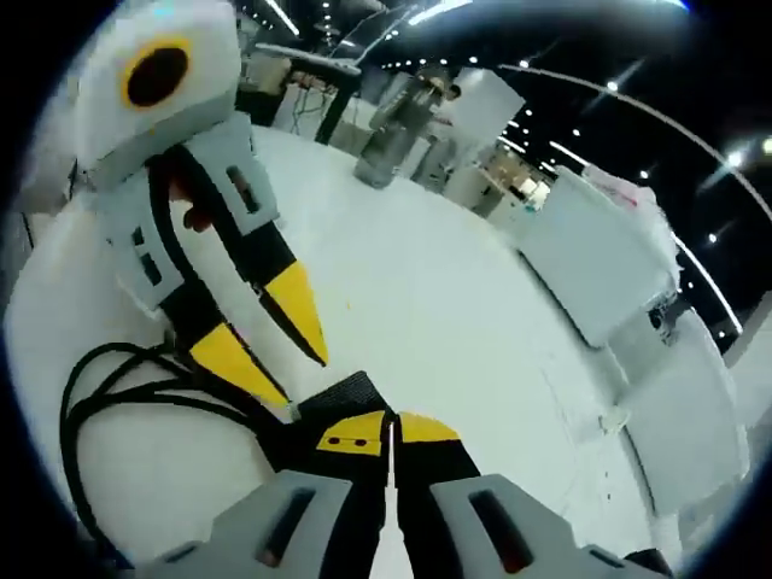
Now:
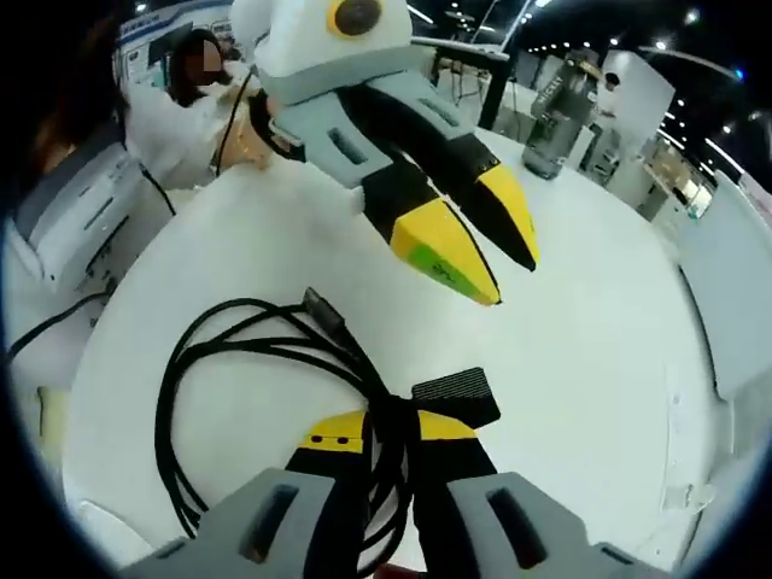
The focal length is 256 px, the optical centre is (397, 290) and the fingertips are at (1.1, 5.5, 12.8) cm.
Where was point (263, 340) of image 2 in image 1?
[143, 388]
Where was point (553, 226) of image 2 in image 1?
[386, 233]
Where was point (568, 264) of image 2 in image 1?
[409, 266]
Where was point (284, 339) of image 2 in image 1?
[161, 383]
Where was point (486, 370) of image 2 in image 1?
[367, 373]
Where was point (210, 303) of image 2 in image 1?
[81, 354]
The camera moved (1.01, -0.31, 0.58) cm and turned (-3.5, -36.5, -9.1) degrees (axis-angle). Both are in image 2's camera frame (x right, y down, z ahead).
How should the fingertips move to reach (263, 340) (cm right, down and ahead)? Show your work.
Same point in image 1: (143, 388)
Lens distortion: too large to triangulate
Depth by eye ≈ 13.4 cm
Right of the camera ≈ -7.9 cm
Down from the camera ≈ 3.0 cm
From the fingertips = (right, down, depth) - fingertips = (-7.9, 3.0, 13.4) - (1.1, 5.5, 12.8) = (-9.0, -2.5, 0.6) cm
Is that point where the fingertips would close? no
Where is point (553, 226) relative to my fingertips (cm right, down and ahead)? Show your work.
Same point in image 1: (386, 233)
Lens distortion: too large to triangulate
Depth by eye ≈ 25.7 cm
Right of the camera ≈ 18.5 cm
Down from the camera ≈ -7.6 cm
From the fingertips = (right, down, depth) - fingertips = (18.5, -7.6, 25.7) - (1.1, 5.5, 12.8) = (17.4, -13.1, 12.9) cm
Is that point where the fingertips would close? no
